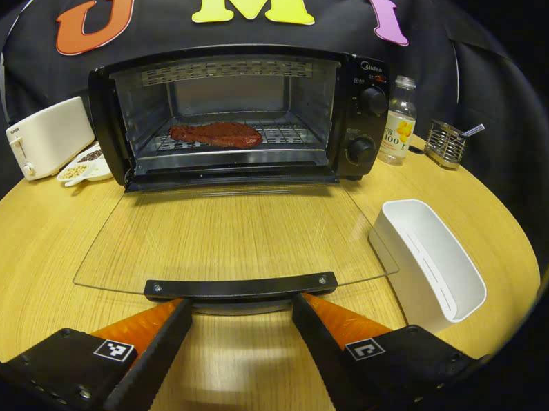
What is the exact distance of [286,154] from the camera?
255mm

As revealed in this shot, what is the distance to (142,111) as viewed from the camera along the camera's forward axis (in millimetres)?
235

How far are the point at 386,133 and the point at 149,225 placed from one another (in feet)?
1.296

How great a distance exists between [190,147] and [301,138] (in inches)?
5.88

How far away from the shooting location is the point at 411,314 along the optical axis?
0.136 metres

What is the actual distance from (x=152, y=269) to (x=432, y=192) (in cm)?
41.4

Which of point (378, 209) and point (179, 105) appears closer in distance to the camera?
point (378, 209)

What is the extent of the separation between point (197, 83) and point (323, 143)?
288 mm

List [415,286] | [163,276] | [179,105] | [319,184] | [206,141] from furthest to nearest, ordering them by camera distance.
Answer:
[179,105] → [319,184] → [206,141] → [163,276] → [415,286]

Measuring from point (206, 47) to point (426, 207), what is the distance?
286 millimetres

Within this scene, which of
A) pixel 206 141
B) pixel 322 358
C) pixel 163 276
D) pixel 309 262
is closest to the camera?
pixel 322 358

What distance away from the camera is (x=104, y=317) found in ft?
0.384

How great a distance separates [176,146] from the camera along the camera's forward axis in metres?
0.254

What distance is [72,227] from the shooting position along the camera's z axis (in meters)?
0.190

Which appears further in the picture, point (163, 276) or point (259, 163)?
point (259, 163)

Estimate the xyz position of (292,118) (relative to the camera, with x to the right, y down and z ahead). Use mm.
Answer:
(37, -182, 378)

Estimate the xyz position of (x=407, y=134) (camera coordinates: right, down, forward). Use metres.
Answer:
(0.235, -0.136, 0.315)

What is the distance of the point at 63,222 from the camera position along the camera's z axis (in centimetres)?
19.3

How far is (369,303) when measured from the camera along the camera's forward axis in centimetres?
16.0

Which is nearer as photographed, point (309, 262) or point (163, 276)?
point (163, 276)

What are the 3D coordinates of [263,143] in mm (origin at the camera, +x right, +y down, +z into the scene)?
(-12, -89, 267)

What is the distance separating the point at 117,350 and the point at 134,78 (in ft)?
0.990

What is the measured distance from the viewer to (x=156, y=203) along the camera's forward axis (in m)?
0.244
